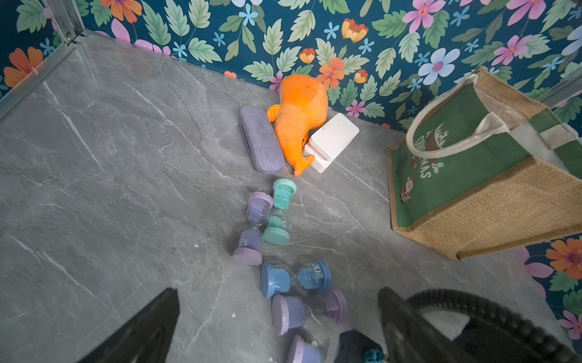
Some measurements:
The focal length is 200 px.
<question>Identify whichever of point <377, 97> and point <185, 126> lies farther from the camera. Answer in a sentence.</question>
<answer>My answer is point <377, 97>.</answer>
<question>What is the depth value of point <362, 99> (centimeters)? No need to be exact. Answer in a sentence.</question>
<answer>Point <362, 99> sits about 58cm away.</answer>
<question>Depth estimate for point <259, 75>, please. Use centimeters. No need to be exact. Tell me briefly.</question>
<answer>Estimated at 53cm.</answer>
<question>Along the viewing direction, how far away is point <240, 265> (centimeters)? No need to be exact. Answer in a sentence.</question>
<answer>The depth is 31cm.</answer>
<question>Could you tell me how far apart point <240, 265> and point <362, 99> really are (centimeters)? No need to be exact. Answer in a sentence.</question>
<answer>It comes to 53cm.</answer>
<question>I'd like the distance from the camera to point <456, 191>. Use centimeters. No need to be exact. Tell me briefly.</question>
<answer>34cm or so.</answer>
<question>camera to point <164, 34> distance pls
Use centimeters. No need to be exact. Answer in a sentence.</question>
<answer>It's 46cm away.</answer>
